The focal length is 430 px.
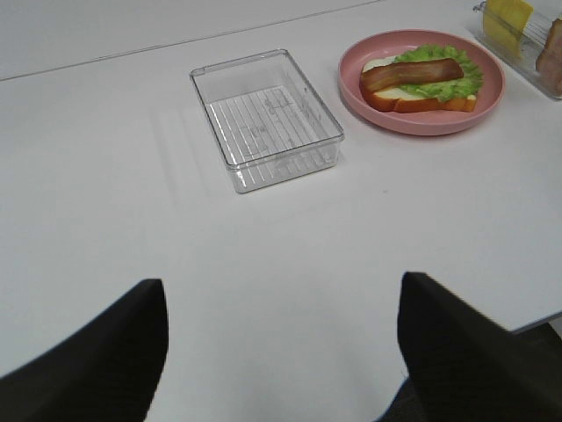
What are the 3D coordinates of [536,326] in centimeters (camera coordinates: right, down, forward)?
(22.0, 11.5, 37.4)

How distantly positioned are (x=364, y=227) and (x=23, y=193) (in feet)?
1.238

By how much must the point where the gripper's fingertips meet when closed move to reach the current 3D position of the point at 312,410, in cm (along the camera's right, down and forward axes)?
(2.5, 13.4, 21.0)

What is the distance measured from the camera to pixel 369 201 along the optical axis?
466mm

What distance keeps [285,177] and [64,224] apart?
0.240 m

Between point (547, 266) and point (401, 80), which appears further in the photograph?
point (401, 80)

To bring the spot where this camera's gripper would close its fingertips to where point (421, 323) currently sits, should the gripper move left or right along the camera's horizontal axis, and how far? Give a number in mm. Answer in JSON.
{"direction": "right", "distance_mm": 34}

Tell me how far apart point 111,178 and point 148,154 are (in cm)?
5.3

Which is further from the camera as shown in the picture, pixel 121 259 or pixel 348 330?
pixel 121 259

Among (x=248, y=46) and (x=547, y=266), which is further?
(x=248, y=46)

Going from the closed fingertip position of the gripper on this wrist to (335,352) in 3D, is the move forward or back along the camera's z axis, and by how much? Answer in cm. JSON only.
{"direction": "forward", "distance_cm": 23.8}

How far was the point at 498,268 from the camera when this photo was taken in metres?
0.406

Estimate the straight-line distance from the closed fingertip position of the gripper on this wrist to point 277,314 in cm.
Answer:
27.3

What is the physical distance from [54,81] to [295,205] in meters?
0.417

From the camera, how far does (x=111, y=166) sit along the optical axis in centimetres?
51.3

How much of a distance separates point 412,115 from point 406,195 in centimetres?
13.2

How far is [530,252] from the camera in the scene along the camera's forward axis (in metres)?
0.417

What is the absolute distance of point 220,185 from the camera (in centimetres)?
48.7

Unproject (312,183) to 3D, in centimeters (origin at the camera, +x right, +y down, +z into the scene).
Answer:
(3.7, -1.0, 48.6)

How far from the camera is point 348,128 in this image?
545 millimetres

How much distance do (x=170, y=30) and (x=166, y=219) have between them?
0.396 metres

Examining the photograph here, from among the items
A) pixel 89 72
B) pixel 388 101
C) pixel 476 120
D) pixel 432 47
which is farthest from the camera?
pixel 89 72

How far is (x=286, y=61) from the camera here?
22.51 inches

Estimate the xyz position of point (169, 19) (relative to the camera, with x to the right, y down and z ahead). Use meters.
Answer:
(-0.187, -0.291, 0.739)

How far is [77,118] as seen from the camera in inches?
22.62

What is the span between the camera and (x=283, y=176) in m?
0.483

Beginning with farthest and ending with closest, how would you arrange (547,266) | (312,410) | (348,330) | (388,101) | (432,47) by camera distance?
(432,47), (388,101), (547,266), (348,330), (312,410)
